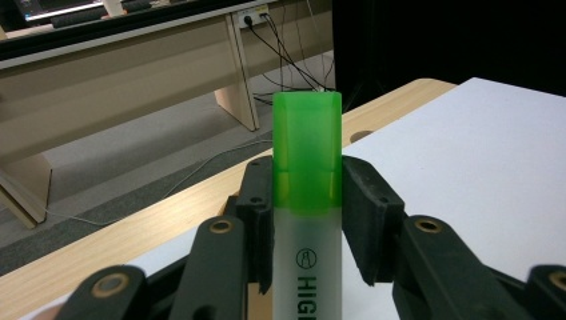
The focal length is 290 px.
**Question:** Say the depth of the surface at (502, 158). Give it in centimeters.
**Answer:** ~34.6 cm.

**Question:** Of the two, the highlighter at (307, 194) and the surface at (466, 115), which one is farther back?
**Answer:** The surface at (466, 115).

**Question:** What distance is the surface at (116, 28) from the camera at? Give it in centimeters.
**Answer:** ~81.4 cm.

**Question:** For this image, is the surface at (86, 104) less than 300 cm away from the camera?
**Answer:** Yes.

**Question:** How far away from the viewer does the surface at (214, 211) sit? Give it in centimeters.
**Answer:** ~36.2 cm.

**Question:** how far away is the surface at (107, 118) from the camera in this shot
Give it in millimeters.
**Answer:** ~1353 mm.

